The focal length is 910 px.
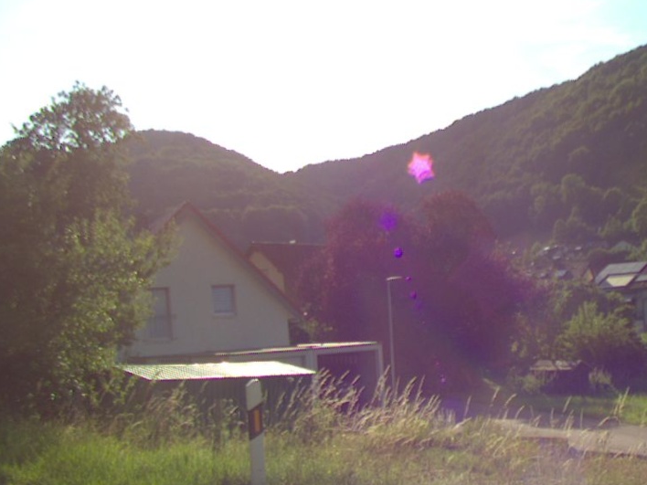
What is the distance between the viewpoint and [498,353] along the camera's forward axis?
133 feet

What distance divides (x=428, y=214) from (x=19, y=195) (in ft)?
102

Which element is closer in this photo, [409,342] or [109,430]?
[109,430]

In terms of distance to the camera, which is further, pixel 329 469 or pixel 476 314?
pixel 476 314

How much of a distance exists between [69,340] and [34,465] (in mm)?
6338

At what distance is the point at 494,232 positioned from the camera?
149 ft

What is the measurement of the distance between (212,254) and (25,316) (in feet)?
77.2

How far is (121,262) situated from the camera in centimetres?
1655

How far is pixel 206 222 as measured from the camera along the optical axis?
38786 millimetres

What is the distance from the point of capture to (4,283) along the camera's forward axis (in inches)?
615

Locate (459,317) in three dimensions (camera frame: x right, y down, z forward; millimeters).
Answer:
(6275, 3363, 41417)

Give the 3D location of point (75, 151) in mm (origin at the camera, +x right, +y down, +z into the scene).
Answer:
(-6230, -2211, 24378)

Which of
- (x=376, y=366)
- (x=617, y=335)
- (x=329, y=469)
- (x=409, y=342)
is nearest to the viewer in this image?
(x=329, y=469)

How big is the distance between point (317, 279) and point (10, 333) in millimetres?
33728

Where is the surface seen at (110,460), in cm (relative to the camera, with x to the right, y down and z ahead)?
(-212, 213, 923)

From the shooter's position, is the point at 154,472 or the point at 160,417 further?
the point at 160,417

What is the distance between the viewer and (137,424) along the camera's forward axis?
13.3m

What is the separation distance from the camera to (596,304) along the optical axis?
187ft

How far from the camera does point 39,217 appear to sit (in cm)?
1739

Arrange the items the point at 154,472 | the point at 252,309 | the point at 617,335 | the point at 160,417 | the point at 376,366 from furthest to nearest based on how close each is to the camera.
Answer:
the point at 617,335
the point at 252,309
the point at 376,366
the point at 160,417
the point at 154,472

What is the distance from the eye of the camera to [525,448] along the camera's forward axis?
1611 cm

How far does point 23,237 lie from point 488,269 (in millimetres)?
29167

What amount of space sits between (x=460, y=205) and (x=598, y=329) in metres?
11.1
